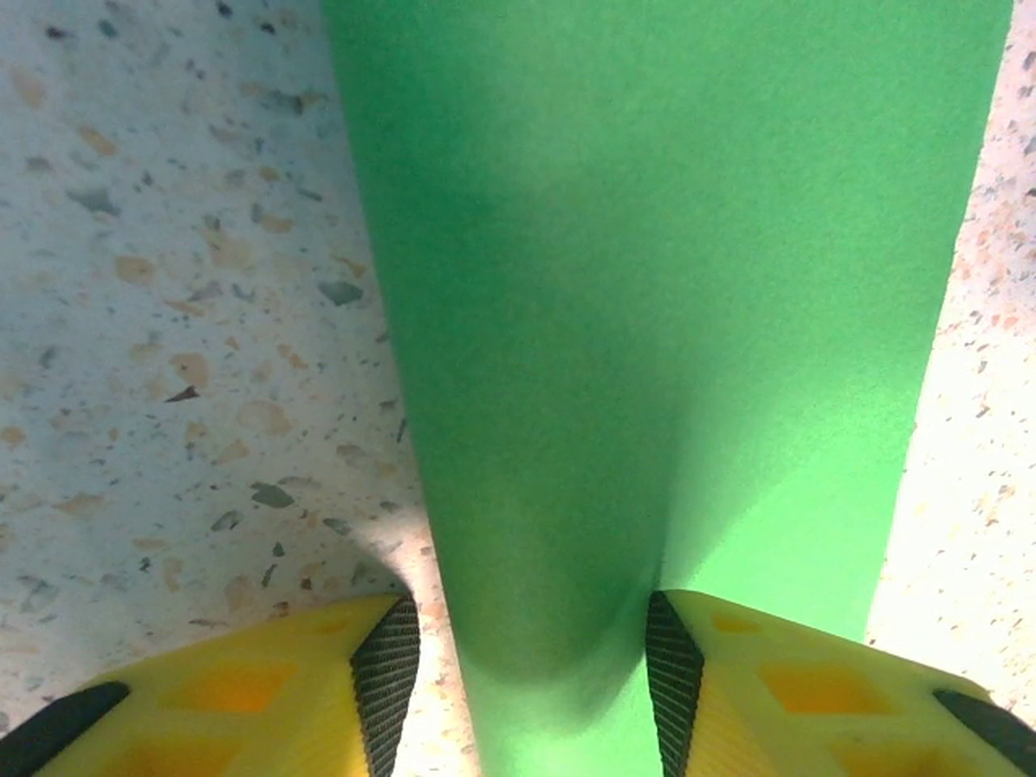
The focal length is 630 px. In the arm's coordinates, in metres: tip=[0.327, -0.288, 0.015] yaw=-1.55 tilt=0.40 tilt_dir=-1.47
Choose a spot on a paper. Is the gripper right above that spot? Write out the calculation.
Paper: at (646, 290)
Spot straight below the gripper: (524, 615)
Offset right in the image ≈ 0.017 m
Offset up in the image ≈ 0.048 m
Image right, in the arm's axes = (cos(yaw), sin(yaw)) = (cos(-1.55), sin(-1.55)) = (0.021, -1.000)
Image up, in the arm's axes = (-sin(yaw), cos(yaw)) = (1.000, 0.021)
Move = offset right * image right + offset up * image up = 0.017 * (0.021, -1.000) + 0.048 * (1.000, 0.021) = (0.048, -0.016) m
Target = tip + move = (0.327, -0.288) + (0.048, -0.016) = (0.375, -0.304) m
Length of the move = sqrt(0.048^2 + (-0.016)^2) = 0.051 m
Lined up (within 0.02 m)? 0.051 >= 0.02, so no
